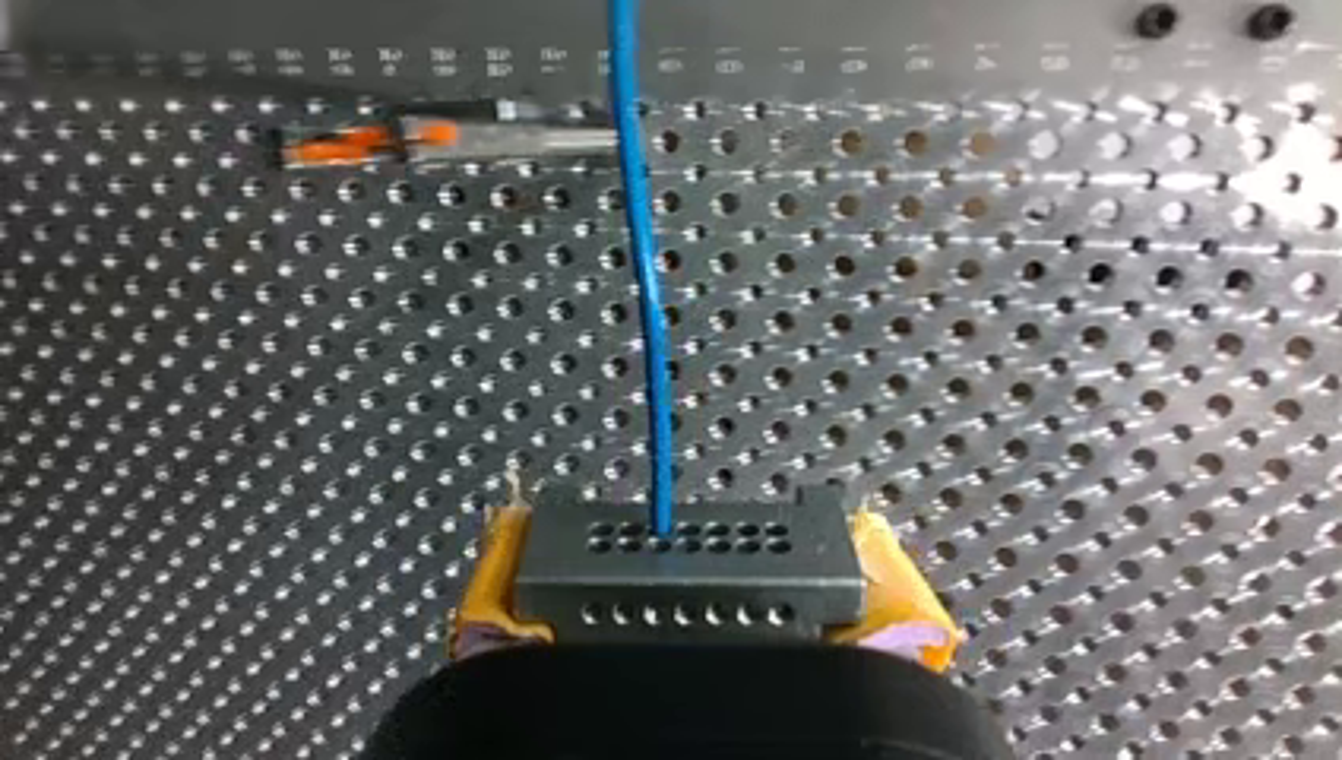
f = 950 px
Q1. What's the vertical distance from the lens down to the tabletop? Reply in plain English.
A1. The camera is at 32.5 cm.

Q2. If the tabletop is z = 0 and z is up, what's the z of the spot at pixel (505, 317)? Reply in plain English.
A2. Its height is 0.0 cm.

